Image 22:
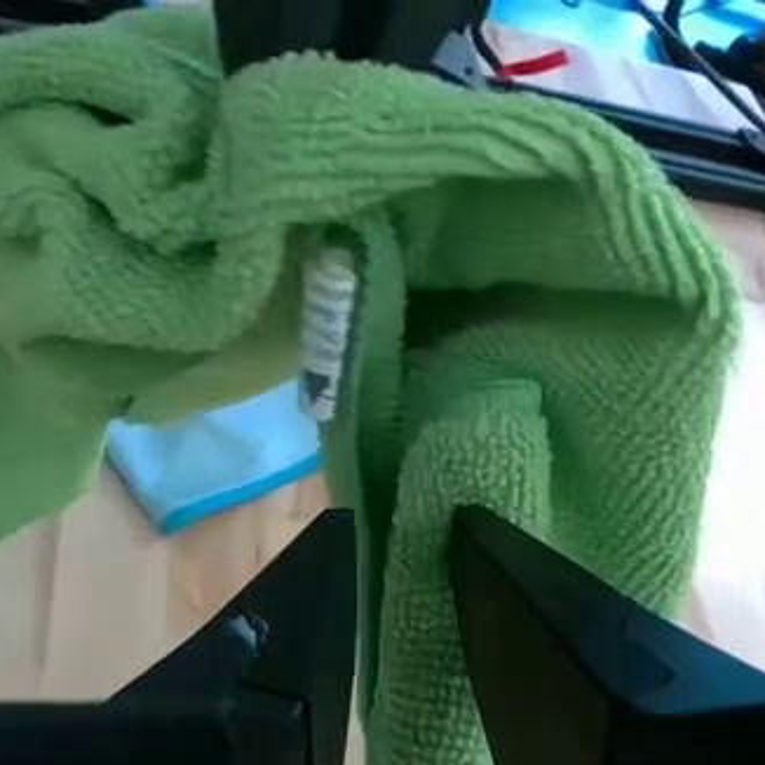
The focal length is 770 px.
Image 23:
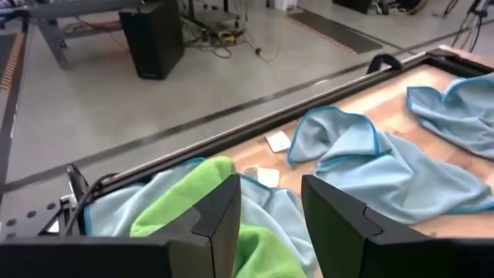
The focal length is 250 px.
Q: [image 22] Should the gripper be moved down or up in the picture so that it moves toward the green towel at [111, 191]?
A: up
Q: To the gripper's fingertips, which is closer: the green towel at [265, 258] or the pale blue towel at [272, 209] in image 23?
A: green towel
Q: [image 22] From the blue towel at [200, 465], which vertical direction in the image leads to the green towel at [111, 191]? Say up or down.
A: up
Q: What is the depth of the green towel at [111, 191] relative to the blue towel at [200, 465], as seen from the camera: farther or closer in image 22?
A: closer
